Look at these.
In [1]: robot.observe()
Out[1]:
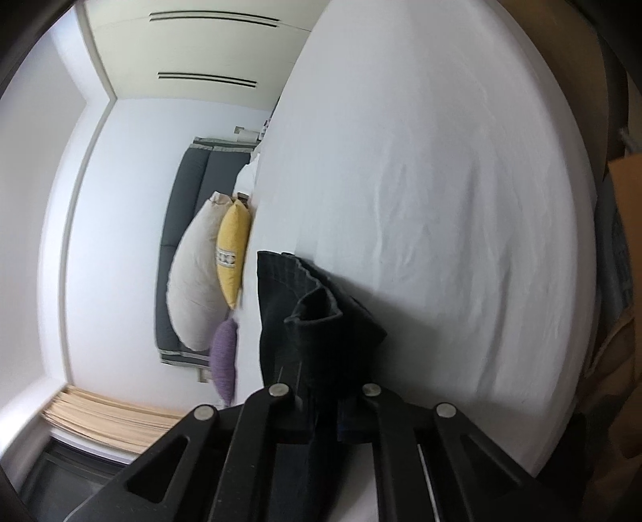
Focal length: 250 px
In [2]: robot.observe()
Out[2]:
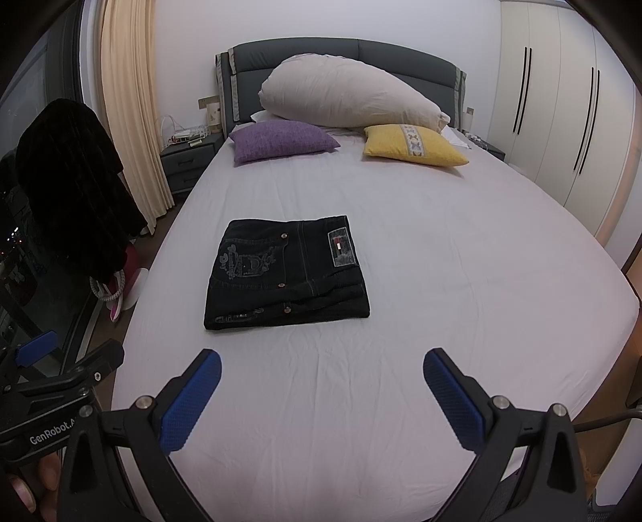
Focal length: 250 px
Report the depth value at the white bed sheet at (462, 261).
1.5 ft
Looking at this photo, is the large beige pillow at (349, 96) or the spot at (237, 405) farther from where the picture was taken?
The large beige pillow at (349, 96)
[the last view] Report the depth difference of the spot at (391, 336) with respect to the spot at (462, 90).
-3.4 ft
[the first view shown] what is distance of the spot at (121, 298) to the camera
5.7 ft
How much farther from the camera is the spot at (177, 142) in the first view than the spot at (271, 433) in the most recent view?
5.3 ft
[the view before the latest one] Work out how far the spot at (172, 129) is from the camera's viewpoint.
6.0 ft
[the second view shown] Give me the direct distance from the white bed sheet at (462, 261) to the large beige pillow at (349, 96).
3.5 ft
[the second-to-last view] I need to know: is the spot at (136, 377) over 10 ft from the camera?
No
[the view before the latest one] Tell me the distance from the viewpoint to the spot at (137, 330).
5.9 ft
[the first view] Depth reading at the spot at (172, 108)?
5.9 ft
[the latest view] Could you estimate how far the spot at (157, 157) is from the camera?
4.8 ft
